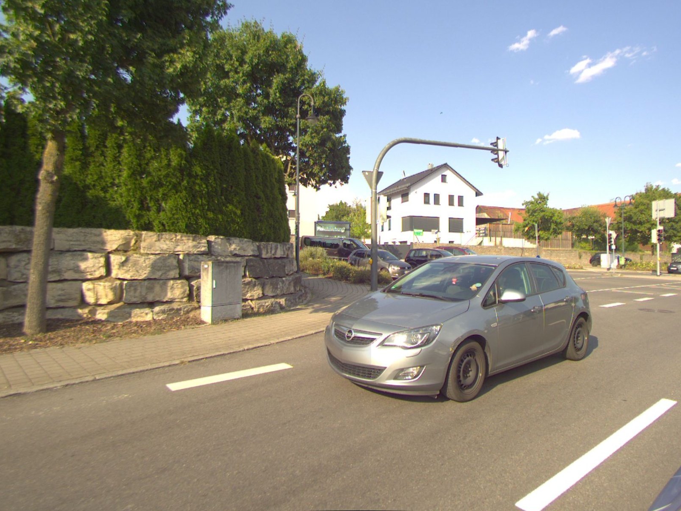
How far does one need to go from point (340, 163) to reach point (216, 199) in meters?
8.17

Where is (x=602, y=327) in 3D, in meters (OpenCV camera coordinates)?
(5.29, 1.40, 8.30)

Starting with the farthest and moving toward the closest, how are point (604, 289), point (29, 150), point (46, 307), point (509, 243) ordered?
point (509, 243) > point (604, 289) > point (29, 150) > point (46, 307)

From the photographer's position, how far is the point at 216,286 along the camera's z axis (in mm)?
8483

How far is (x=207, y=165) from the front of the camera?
1010cm

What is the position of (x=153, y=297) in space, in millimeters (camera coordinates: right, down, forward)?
(-3681, 789, 8535)

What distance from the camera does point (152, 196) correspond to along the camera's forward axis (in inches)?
366

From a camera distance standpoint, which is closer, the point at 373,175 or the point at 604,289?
the point at 373,175

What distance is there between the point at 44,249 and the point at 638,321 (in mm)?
12235

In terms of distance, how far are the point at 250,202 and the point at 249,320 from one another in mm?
3444

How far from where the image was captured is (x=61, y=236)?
27.5 ft

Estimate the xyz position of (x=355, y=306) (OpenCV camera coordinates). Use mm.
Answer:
(187, 582, 5043)

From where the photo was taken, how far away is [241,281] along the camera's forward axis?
9.00 m

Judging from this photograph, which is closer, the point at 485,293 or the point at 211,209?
the point at 485,293

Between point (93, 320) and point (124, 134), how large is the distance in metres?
3.24

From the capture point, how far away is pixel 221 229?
400 inches

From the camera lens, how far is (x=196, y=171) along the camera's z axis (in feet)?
32.4

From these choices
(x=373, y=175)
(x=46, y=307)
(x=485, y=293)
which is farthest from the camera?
(x=373, y=175)

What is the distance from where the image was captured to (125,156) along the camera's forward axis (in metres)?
9.21

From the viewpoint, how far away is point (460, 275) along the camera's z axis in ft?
18.1

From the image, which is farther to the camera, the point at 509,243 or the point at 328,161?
the point at 509,243

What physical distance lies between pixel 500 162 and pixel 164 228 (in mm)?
15418

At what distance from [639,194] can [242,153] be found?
4497 centimetres
